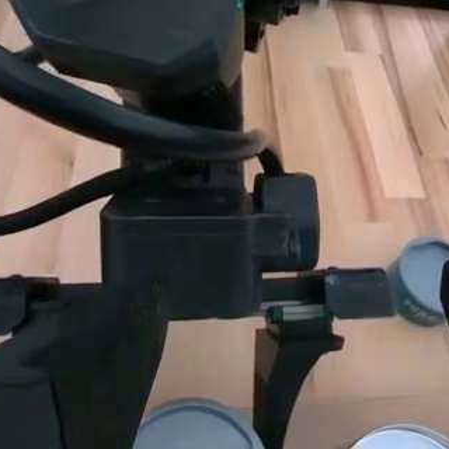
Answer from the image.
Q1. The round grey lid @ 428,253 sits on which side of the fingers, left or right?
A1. right

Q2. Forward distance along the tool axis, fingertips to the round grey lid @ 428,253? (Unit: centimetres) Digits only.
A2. 23.1

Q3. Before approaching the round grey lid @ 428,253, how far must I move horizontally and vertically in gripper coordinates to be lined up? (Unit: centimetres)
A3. right 11.6 and down 11.2

